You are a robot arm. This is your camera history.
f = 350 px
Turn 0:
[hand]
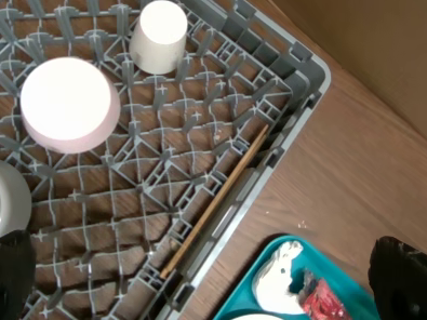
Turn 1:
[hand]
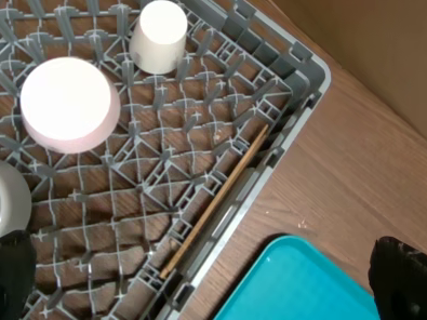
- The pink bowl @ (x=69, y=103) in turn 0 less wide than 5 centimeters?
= no
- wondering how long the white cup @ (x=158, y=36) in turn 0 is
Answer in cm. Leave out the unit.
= 10.3
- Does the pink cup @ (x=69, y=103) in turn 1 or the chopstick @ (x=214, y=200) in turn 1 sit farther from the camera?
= chopstick
